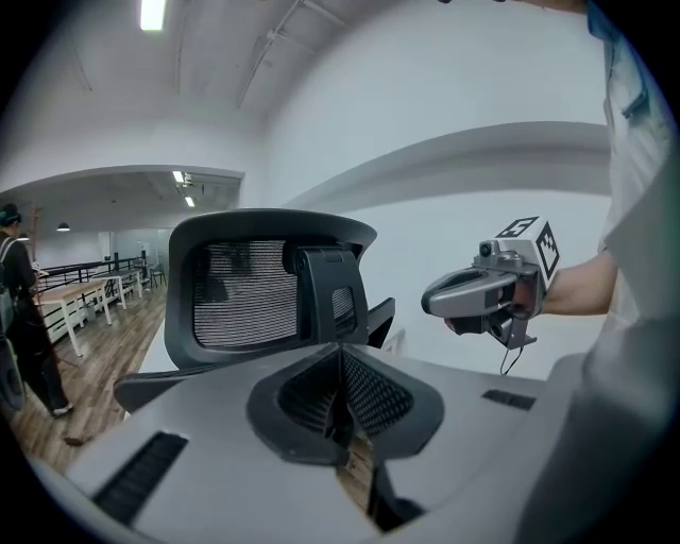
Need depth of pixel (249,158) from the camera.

1.53 m

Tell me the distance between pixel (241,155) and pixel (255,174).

0.30 m

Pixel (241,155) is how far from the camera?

1.48 m

